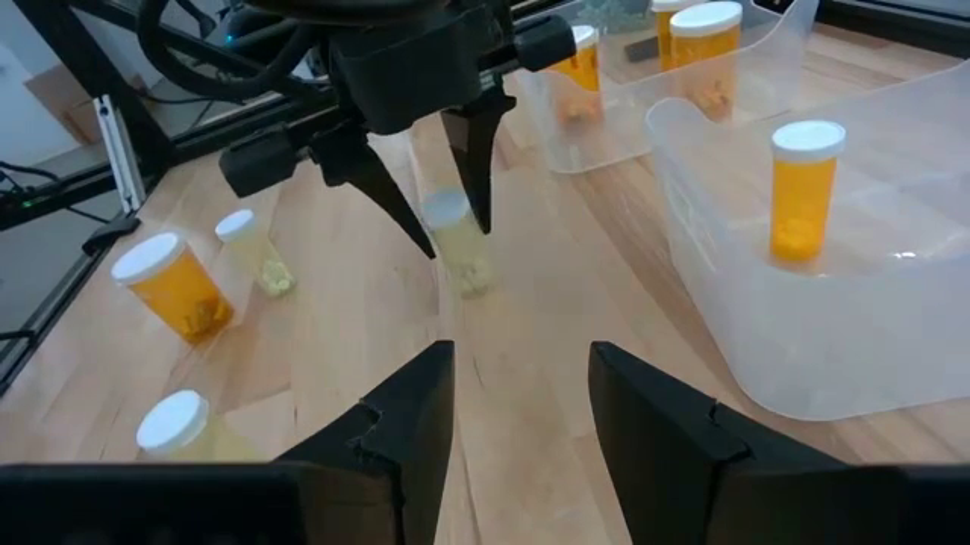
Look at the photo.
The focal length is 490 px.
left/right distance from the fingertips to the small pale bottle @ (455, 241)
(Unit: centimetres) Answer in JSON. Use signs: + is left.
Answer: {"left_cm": 2.5}
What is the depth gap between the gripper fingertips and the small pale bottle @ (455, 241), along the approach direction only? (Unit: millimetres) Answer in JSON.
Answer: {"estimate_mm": 160}
